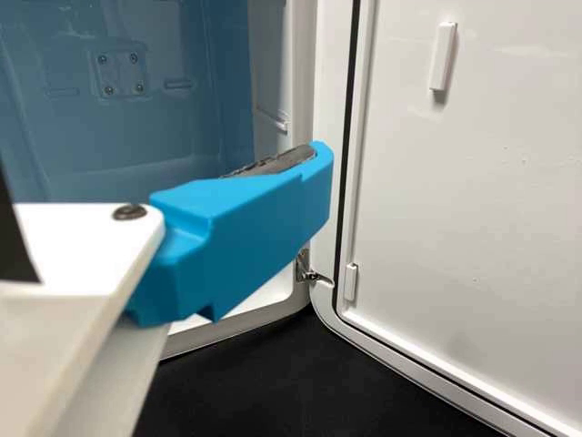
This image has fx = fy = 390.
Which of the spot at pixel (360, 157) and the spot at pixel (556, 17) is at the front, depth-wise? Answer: The spot at pixel (556, 17).
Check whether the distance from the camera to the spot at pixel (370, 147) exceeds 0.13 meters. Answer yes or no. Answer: Yes.
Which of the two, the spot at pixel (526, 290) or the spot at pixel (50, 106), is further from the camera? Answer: The spot at pixel (50, 106).
